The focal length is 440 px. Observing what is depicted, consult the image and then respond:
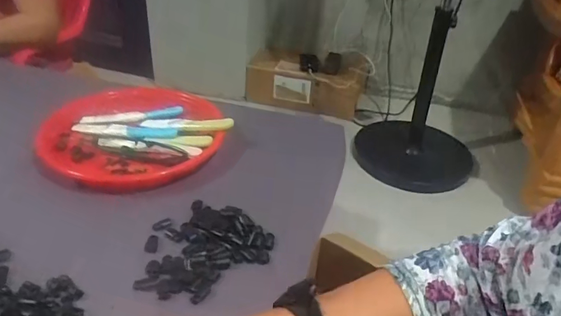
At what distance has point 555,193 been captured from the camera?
57.99 inches

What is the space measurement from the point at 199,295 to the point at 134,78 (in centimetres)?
194.5

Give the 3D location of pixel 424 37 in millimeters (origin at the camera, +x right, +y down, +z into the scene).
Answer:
(829, -693, 2552)

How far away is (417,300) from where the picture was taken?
0.332 metres

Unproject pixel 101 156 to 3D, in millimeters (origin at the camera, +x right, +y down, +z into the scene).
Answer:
(-252, -3, 625)

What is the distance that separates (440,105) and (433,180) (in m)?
0.831

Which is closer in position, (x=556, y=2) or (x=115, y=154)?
(x=115, y=154)

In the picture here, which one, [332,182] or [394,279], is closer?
[394,279]

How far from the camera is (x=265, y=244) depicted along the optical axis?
49.7 centimetres

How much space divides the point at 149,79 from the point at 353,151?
112.0 cm

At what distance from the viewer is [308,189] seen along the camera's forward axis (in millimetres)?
827

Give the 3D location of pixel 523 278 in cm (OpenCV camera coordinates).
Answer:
(17.1, 8.5, 31.3)

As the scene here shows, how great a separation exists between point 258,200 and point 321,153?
0.156 m

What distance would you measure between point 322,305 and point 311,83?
177.9cm

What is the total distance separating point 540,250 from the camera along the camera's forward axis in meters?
0.295

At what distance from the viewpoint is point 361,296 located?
0.336m

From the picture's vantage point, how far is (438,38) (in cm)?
155.1

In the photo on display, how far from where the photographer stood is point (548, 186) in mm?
1459

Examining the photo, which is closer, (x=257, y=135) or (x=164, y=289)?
(x=164, y=289)

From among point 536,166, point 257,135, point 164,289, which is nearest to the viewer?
point 164,289

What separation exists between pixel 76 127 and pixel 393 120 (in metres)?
1.532

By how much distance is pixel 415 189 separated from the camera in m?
1.565

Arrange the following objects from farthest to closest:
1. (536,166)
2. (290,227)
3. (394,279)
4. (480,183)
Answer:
1. (480,183)
2. (536,166)
3. (290,227)
4. (394,279)
